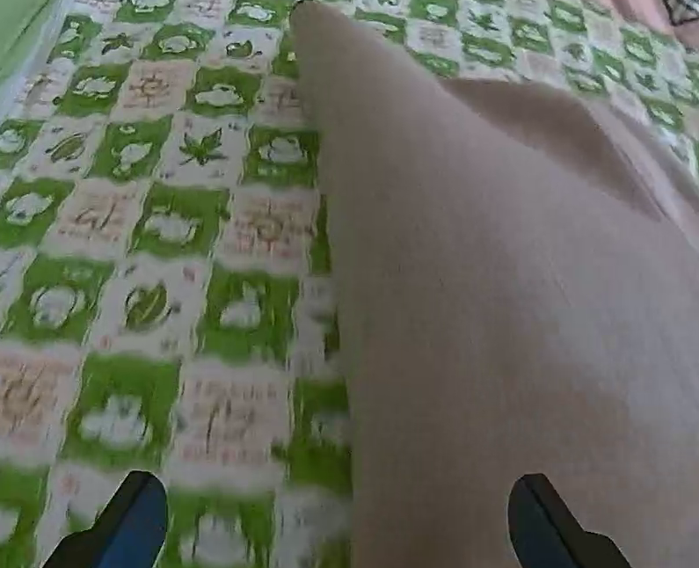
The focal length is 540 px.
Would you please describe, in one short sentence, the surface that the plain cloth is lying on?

It is lying on a green and white checked fabric printed with little pictures.

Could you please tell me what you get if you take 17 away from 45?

Twenty-eight

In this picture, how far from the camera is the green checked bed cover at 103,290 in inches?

8.4 inches or so.

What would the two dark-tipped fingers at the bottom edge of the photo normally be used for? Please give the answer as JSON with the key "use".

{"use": "gripping and picking up objects"}

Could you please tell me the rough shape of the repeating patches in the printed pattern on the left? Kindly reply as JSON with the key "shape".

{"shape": "square"}

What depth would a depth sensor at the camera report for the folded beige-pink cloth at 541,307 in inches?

6.6 inches.

